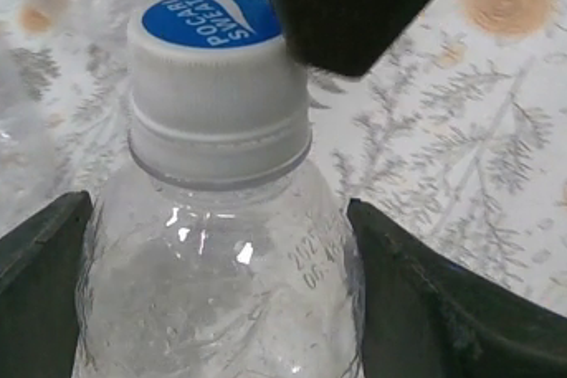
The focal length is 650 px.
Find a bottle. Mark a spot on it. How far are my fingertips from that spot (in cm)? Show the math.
Where the fingertips would meet: at (220, 213), depth ≈ 14.9 cm
Bottle: at (223, 301), depth ≈ 11.0 cm
Ahead = object depth - fingertip depth = 11.0 - 14.9 = -3.9 cm
Right of the fingertips ≈ 0.1 cm
Down from the fingertips ≈ 1.0 cm
Total distance = sqrt(ahead^2 + right^2 + down^2) = sqrt((-3.9)^2 + 0.1^2 + 1.0^2) = 4.0 cm
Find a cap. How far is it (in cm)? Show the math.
Position in the image: (219, 96)
Edge pixels: (131, 91), (306, 86)
Apparent size = sqrt((306 - 131)^2 + (91 - 86)^2) = 175 px
Actual size ≈ 2.7 cm
Distance = focal length * actual size / apparent size = 650 * 2.7 / 175 = 10.0 cm
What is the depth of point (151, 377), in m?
0.117
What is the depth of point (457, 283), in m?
0.094
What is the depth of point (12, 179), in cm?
37.7
